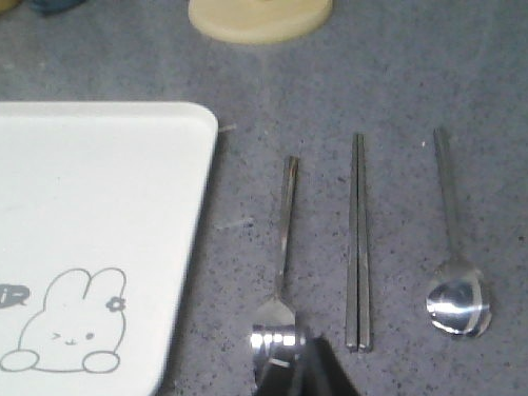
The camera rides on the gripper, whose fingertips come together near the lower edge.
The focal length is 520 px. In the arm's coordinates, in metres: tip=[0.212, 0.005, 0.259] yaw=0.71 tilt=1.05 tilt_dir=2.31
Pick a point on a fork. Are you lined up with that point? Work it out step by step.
Fork: at (273, 327)
Spot straight below the gripper: below the image
Gap right in the image ≈ -0.028 m
Gap up in the image ≈ 0.102 m
Image right, in the arm's axes = (cos(yaw), sin(yaw)) = (cos(0.71), sin(0.71)) = (0.758, 0.652)
Image up, in the arm's axes = (-sin(yaw), cos(yaw)) = (-0.652, 0.758)
Move = gap right · image right + gap up · image up = -0.028 · (0.758, 0.652) + 0.102 · (-0.652, 0.758) = (-0.088, 0.059) m
Target = tip + move = (0.212, 0.005) + (-0.088, 0.059) = (0.124, 0.064) m
Length of the move = √((-0.088)² + 0.059²) = 0.106 m
Lined up (within 0.02 m)? 0.106 ≥ 0.02, so no
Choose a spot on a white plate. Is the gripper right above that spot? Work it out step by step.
White plate: at (81, 194)
Spot straight below the gripper: below the image
Gap right in the image ≈ -0.167 m
Gap up in the image ≈ 0.216 m
Image right, in the arm's axes = (cos(yaw), sin(yaw)) = (cos(0.71), sin(0.71)) = (0.758, 0.652)
Image up, in the arm's axes = (-sin(yaw), cos(yaw)) = (-0.652, 0.758)
Move = gap right · image right + gap up · image up = -0.167 · (0.758, 0.652) + 0.216 · (-0.652, 0.758) = (-0.267, 0.055) m
Target = tip + move = (0.212, 0.005) + (-0.267, 0.055) = (-0.055, 0.060) m
Length of the move = √((-0.267)² + 0.055²) = 0.273 m
Lined up (within 0.02 m)? 0.273 ≥ 0.02, so no
